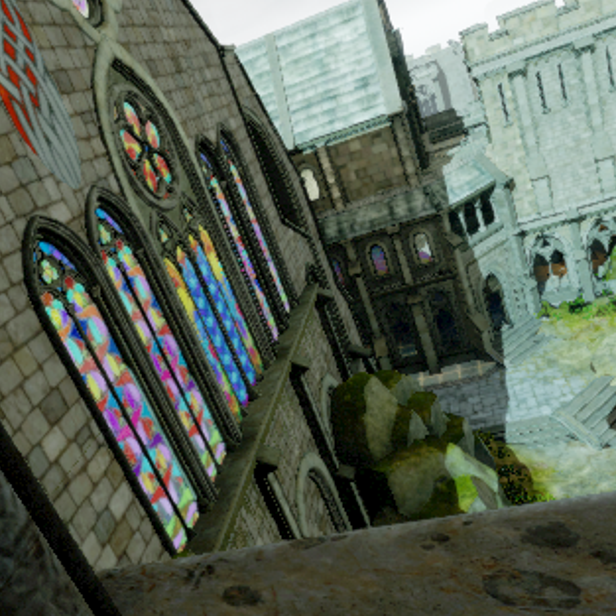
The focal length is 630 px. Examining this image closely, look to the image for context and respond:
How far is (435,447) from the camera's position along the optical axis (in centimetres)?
2253

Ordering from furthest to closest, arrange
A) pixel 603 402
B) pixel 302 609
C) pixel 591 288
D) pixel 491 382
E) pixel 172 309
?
1. pixel 591 288
2. pixel 491 382
3. pixel 603 402
4. pixel 172 309
5. pixel 302 609

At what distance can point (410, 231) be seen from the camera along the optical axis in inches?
1363

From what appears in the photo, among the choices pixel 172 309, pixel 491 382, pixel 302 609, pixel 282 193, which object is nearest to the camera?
pixel 302 609

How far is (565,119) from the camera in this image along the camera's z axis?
34.8 m

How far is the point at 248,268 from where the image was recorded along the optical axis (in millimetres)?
20779

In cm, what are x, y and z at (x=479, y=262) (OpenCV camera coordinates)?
(965, -251, 3596)

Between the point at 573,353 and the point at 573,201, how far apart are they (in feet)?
28.3

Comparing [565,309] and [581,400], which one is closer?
[581,400]

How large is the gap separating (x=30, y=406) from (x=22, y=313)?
56.9 inches

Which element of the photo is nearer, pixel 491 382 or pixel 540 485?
pixel 540 485

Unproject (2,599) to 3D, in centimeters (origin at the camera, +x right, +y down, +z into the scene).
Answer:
(-46, 44, 93)

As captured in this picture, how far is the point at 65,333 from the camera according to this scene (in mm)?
24665

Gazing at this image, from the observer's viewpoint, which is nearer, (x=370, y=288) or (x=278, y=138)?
(x=278, y=138)

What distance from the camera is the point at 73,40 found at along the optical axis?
1322 cm

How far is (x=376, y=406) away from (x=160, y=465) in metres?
9.15

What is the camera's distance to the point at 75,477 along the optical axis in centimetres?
976

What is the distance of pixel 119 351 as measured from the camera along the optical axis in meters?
12.2

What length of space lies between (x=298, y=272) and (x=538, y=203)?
1806 centimetres

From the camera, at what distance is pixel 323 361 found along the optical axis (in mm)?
24189

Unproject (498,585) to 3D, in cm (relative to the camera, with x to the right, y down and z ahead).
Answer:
(34, 50, 111)

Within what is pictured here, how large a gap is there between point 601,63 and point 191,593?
38.1 metres

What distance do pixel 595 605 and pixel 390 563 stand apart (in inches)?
14.9
